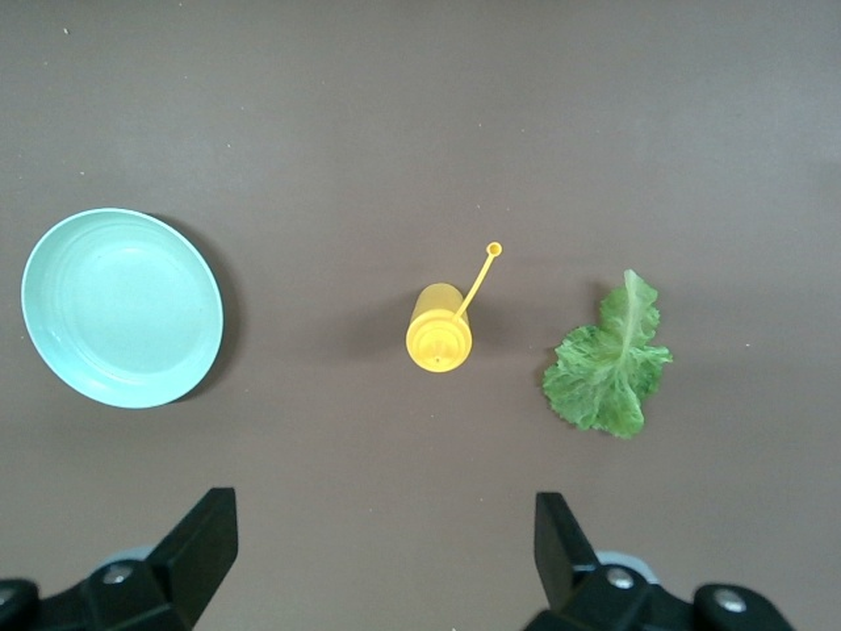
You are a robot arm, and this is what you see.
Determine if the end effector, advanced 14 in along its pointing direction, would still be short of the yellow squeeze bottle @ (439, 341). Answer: No
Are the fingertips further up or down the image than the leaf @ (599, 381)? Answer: Down
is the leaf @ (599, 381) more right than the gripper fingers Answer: Yes
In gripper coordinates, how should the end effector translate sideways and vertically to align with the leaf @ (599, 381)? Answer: Right: 18.7 cm, down: 4.2 cm
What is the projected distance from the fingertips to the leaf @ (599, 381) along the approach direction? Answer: 33.2 cm
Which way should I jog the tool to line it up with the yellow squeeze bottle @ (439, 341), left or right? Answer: Right
